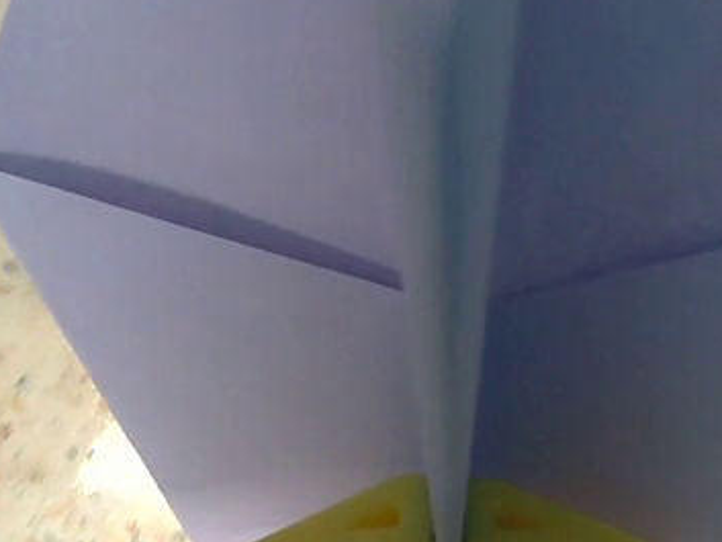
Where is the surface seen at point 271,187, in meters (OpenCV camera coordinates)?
(-0.010, -0.010, 0.092)

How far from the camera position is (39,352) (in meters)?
0.12

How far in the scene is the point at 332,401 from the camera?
98 millimetres

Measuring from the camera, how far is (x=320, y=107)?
9.0 centimetres

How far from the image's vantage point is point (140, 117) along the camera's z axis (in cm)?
9.2

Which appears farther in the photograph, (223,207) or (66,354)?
(66,354)

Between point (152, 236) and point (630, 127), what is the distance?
0.183 ft

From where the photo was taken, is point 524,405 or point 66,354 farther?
point 66,354

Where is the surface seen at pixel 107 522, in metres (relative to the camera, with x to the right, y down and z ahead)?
(-0.039, 0.039, 0.131)

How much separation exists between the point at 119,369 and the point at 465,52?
0.06 m

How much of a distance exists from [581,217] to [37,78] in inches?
2.50

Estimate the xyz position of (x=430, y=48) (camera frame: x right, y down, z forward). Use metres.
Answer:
(0.008, -0.025, 0.088)

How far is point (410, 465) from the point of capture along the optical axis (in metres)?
0.10

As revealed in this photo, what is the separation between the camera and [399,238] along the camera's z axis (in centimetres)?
9.1

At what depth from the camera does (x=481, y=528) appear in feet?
0.25

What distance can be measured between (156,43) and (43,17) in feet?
0.04

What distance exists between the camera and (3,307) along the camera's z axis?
0.12 m

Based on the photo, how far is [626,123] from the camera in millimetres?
86

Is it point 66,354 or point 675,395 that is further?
point 66,354
